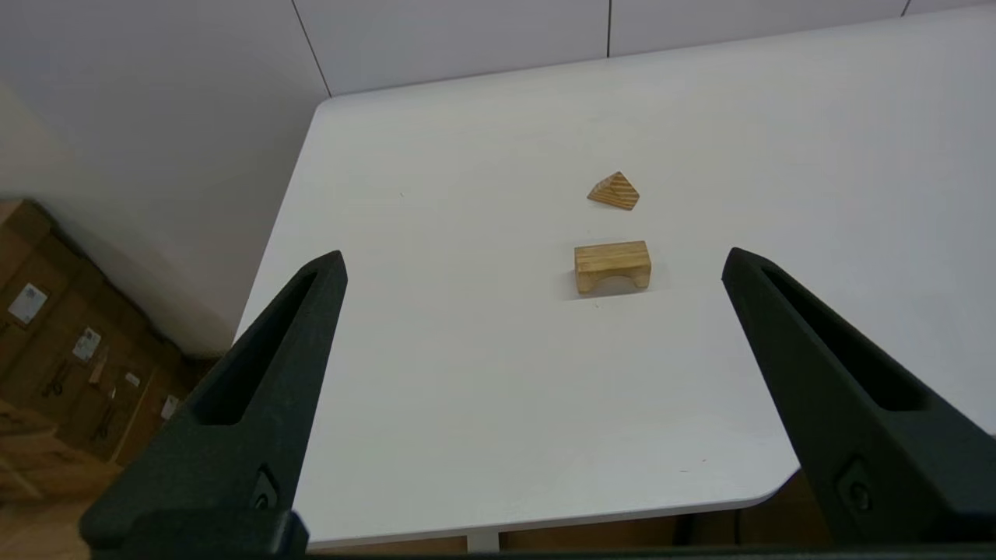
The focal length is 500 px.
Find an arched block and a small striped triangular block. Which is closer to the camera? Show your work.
Arched block: at (611, 267), depth ≈ 41.3 cm
Small striped triangular block: at (615, 190), depth ≈ 49.9 cm
Compare the depths: 41.3 < 49.9
Closer: arched block
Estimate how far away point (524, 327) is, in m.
0.421
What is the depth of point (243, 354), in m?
0.088
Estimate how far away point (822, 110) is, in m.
0.573
